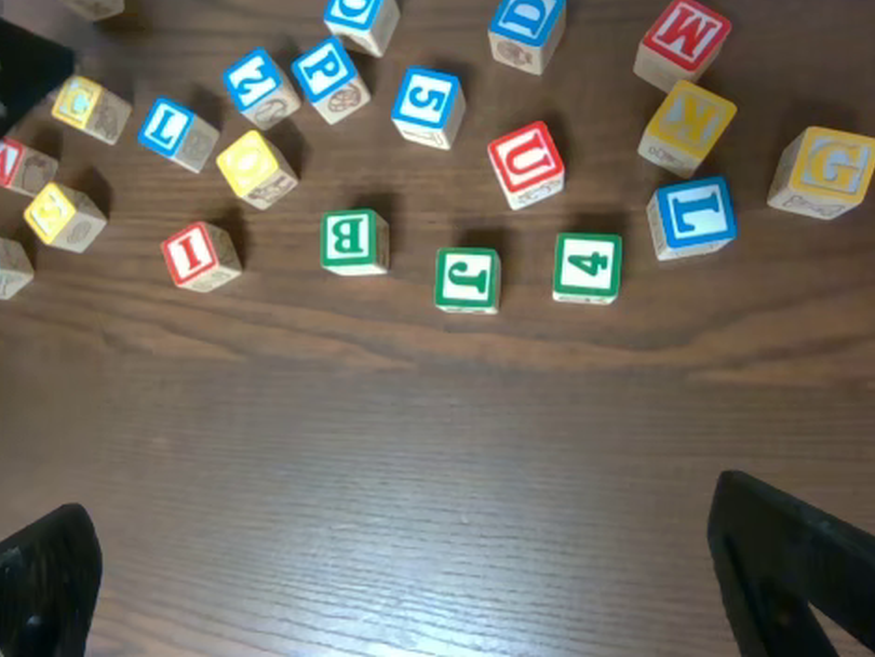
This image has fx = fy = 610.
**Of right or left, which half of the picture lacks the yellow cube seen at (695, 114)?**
left

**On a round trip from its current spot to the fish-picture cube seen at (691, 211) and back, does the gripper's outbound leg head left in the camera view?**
no

